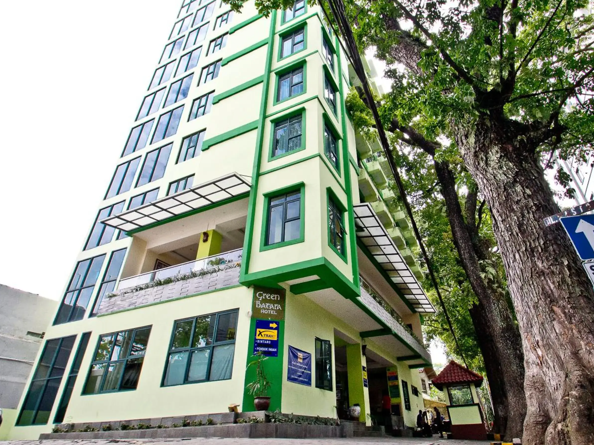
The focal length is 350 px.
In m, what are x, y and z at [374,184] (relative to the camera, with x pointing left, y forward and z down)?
(-5.42, 24.03, -2.63)

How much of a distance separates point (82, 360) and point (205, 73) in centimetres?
1689

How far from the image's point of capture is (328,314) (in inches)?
535

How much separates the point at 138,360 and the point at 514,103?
44.5ft

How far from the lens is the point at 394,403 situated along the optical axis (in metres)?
18.8

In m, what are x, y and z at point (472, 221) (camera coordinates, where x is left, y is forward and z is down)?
(-6.98, 13.53, -0.04)

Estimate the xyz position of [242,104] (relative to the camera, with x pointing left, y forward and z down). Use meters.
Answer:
(2.54, 16.55, -5.59)

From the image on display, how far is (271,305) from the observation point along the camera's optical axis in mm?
10976

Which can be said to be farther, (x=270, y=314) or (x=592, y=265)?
(x=270, y=314)

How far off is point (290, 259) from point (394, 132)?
18.5 ft

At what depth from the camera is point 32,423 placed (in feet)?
48.9

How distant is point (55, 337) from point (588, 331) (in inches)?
760

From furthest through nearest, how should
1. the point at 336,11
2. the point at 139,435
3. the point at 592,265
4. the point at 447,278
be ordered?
the point at 447,278 > the point at 139,435 > the point at 336,11 > the point at 592,265

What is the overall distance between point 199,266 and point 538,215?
1091 centimetres

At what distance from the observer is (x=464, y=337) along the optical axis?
69.5 ft

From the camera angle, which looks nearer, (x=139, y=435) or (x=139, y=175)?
(x=139, y=435)

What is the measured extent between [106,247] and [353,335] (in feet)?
41.4

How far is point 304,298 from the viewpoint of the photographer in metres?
12.3

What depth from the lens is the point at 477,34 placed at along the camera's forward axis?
6323 millimetres

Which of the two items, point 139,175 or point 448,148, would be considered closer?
point 448,148

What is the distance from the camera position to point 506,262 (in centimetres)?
517

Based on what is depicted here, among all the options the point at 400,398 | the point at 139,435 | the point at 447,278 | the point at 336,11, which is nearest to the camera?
the point at 336,11

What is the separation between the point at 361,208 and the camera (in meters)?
14.5
